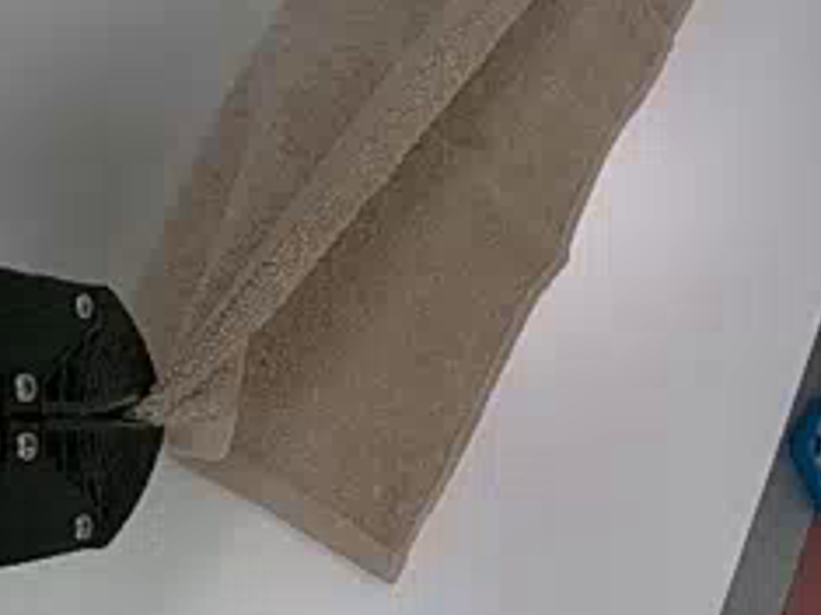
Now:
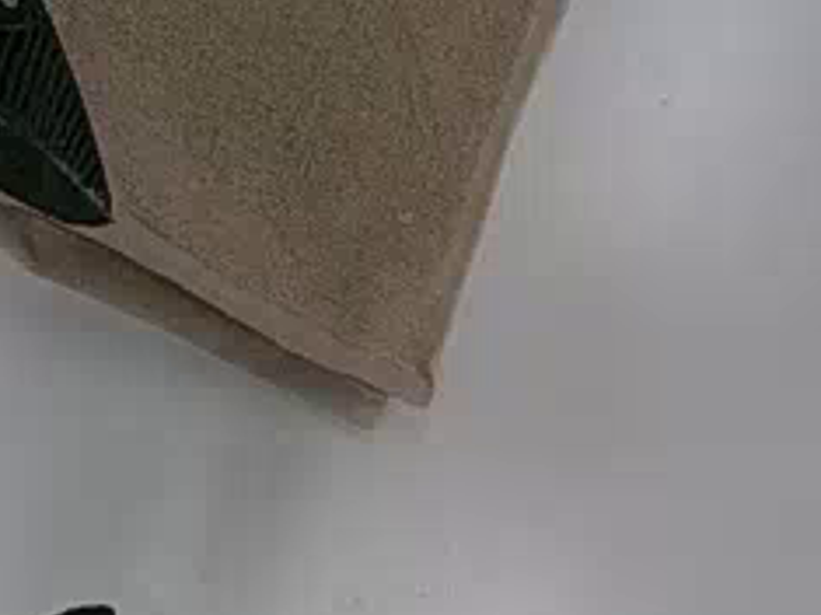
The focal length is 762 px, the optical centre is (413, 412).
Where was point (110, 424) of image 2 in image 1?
[228, 523]
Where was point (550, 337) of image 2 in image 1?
[522, 492]
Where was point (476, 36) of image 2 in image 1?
[510, 277]
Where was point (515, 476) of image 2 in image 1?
[484, 591]
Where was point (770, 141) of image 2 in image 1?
[681, 369]
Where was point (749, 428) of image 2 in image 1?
[640, 572]
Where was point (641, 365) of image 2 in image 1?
[577, 519]
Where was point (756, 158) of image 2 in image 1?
[671, 380]
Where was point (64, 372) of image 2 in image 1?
[206, 482]
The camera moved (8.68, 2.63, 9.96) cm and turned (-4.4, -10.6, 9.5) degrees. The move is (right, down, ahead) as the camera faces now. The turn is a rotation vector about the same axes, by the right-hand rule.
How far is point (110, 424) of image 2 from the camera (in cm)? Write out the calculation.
In image 1: (228, 523)
Lens distortion: small
Corrected for the turn = (228, 523) rotated by (4.4, 10.6, -9.5) degrees = (388, 478)
Disparity in x = 388 - 110 = 278 px
Pixels from centre = 388 - 413 = -25 px
Depth = (focal length * move right - pixels from centre * move ahead) / disparity = (762 * 8.68 - (-25) * 9.96) / 278 = (6614.16 - (-249)) / 278 = 6863.16 / 278 = 24.7 cm
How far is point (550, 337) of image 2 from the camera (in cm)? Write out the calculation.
In image 1: (522, 492)
Lens distortion: small
Corrected for the turn = (522, 492) rotated by (4.4, 10.6, -9.5) degrees = (678, 404)
Disparity in x = 678 - 550 = 128 px
Pixels from centre = 678 - 413 = 265 px
Depth = (focal length * move right - pixels from centre * move ahead) / disparity = (762 * 8.68 - 265 * 9.96) / 128 = (6614.16 - 2639.4) / 128 = 3974.76 / 128 = 31.1 cm
